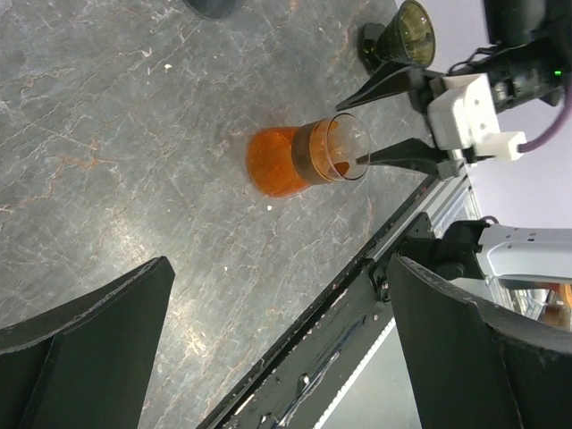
**Question:** Please estimate how far pixel column 570, row 260 lies from pixel column 457, row 292.
A) 6.1 centimeters
B) 24.3 centimeters
C) 12.2 centimeters
D) 48.6 centimeters
**Answer:** D

**Question:** For this image, determine the depth of pixel column 0, row 30.
A) 14.7 centimeters
B) 69.5 centimeters
C) 32.0 centimeters
**Answer:** C

**Question:** Tell me how far into the scene pixel column 236, row 222 sits, measured from the camera.
A) 46.7 centimeters
B) 78.7 centimeters
**Answer:** A

**Question:** How far does the camera sit from pixel column 570, row 260?
A) 103.0 centimeters
B) 47.6 centimeters
**Answer:** B

